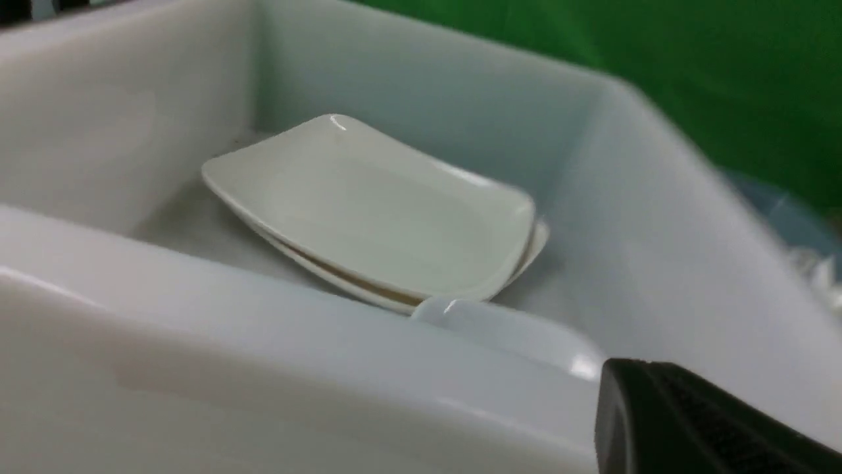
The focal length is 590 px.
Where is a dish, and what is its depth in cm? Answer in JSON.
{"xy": [413, 224], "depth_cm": 49.6}
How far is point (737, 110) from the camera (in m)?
0.663
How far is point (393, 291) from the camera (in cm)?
38.8
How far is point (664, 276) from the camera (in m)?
0.390
